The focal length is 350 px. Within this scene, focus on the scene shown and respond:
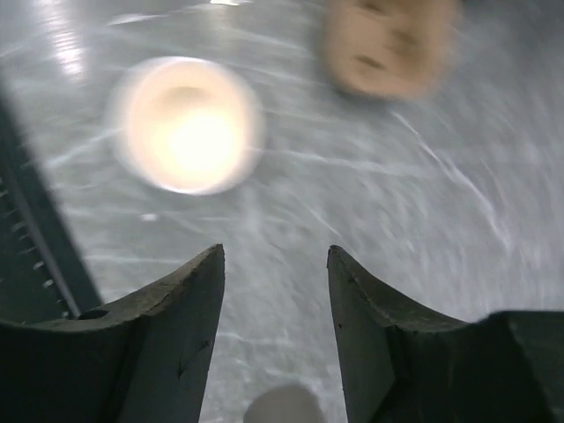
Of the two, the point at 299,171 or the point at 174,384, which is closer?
the point at 174,384

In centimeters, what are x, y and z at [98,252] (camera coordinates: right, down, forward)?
(-19.0, 4.2, 34.3)

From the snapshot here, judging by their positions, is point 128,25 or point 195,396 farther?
point 128,25

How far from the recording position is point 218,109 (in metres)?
0.232

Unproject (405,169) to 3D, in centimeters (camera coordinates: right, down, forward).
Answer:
(13.7, -4.7, 40.5)

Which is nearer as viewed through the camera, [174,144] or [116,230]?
[174,144]

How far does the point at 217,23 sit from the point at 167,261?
237 millimetres

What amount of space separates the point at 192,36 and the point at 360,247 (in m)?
0.287

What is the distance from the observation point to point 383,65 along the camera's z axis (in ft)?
1.087

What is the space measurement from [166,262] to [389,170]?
26.7 cm

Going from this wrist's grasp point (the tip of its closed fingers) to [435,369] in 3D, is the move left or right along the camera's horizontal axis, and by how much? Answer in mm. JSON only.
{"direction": "right", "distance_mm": 25}

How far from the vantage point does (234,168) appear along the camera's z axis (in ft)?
0.801

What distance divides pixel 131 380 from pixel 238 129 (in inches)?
7.72

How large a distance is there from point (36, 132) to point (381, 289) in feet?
1.091

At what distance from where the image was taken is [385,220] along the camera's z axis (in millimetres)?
418

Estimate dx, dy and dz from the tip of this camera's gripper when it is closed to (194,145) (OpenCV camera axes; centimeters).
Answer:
(-5.9, -6.2, 8.7)

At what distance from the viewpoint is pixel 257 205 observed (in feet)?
1.217

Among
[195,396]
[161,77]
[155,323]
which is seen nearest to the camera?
[155,323]

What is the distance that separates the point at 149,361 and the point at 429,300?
1.543 feet

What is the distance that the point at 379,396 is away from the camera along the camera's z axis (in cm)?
6.8

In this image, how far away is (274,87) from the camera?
0.340 metres

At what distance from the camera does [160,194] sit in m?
0.342

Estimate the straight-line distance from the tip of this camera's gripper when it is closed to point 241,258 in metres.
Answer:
0.242

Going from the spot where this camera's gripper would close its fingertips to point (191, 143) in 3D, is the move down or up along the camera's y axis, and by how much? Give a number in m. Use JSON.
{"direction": "up", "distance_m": 0.064}

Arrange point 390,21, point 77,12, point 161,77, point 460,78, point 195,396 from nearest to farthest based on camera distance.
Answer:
1. point 195,396
2. point 161,77
3. point 77,12
4. point 390,21
5. point 460,78

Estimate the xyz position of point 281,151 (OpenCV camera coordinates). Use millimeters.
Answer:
(-8, -61, 360)

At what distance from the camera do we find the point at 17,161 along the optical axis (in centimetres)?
30.3
